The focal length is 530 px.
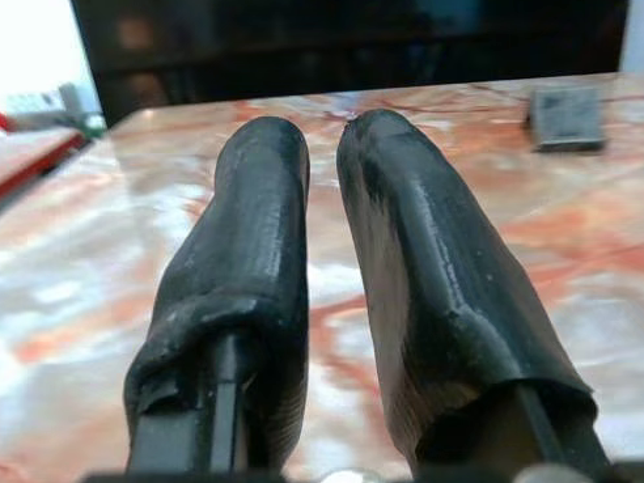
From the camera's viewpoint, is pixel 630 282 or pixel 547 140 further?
pixel 547 140

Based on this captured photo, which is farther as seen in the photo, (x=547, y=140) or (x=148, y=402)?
(x=547, y=140)

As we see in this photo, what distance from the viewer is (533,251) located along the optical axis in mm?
369

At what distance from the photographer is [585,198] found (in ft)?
1.449

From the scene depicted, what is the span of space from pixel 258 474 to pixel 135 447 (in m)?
0.016

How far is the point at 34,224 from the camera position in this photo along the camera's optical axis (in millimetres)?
466

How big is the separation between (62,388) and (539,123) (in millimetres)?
481

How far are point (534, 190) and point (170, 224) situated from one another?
1.049ft

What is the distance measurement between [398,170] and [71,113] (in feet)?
4.475

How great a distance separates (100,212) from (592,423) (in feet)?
1.567

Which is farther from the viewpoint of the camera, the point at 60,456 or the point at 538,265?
the point at 538,265

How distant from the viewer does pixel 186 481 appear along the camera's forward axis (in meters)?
0.064

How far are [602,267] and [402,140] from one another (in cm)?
31.6

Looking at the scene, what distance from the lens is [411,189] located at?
73 millimetres

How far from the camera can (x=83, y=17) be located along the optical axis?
40.40 inches

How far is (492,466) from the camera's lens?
0.233 feet

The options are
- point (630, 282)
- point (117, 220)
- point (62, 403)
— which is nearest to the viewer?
point (62, 403)

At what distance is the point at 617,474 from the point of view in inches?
2.62

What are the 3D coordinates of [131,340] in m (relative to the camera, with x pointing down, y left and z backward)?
(0.058, 0.112, -0.308)

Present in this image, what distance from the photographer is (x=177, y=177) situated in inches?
21.77

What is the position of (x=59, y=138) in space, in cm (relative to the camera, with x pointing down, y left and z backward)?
(-16.2, 41.2, -81.1)

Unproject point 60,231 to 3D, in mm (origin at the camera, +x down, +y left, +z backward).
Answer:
(-9, 227, -452)

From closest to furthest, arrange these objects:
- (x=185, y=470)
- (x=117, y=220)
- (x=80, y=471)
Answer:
(x=185, y=470) → (x=80, y=471) → (x=117, y=220)
